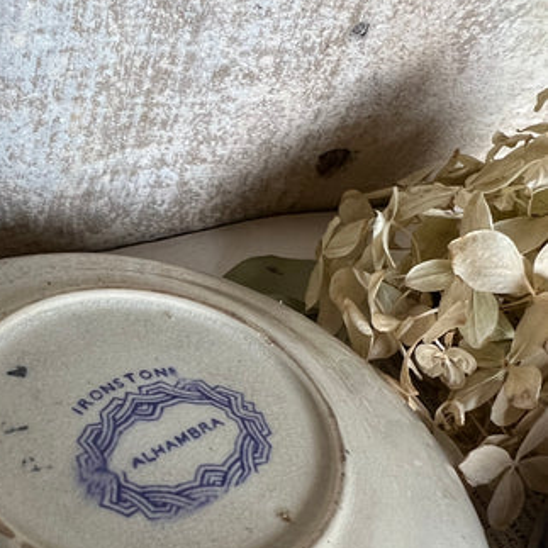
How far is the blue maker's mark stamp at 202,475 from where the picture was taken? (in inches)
Maybe 11.0 in.
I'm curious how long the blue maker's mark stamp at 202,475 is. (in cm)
3.5 cm or so.
